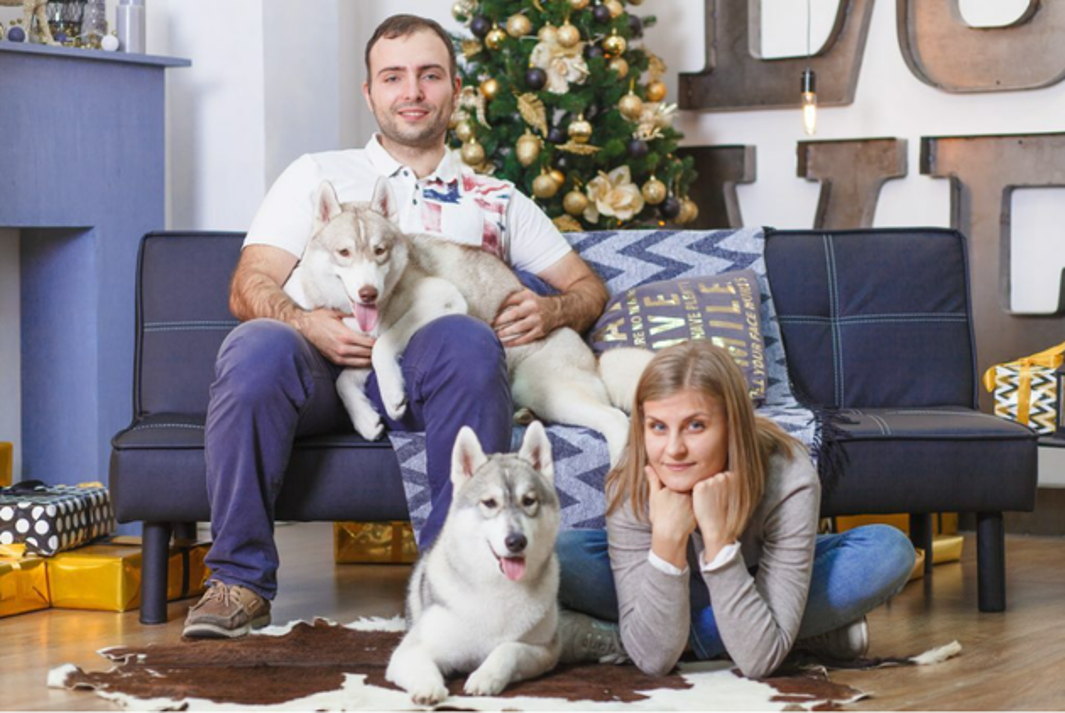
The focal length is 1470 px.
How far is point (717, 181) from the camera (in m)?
5.29
